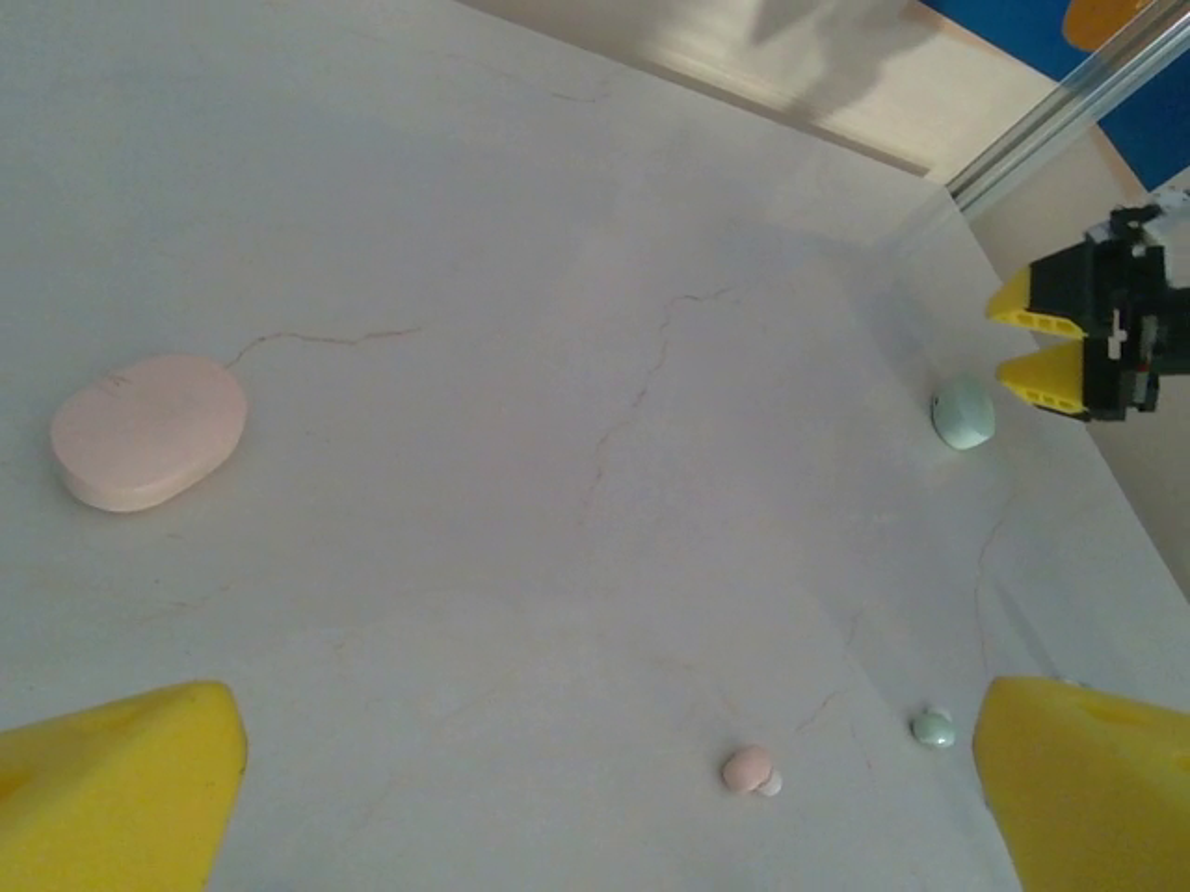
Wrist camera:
Query: If this photo were printed and then turned round through a half circle, which side would the mint earbud at (932,727) be on, right or left?
Result: left
Query: To wedge a folded napkin into the gap between the mint earbud at (932,727) and the pink earbud at (748,768), which side of the mint earbud at (932,727) should it go against, from the camera's view: right or left?
Result: left
Query: Which way should the camera pan to push the mint charging case at (964,413) out of the frame as quickly as possible: right or left?
Result: left
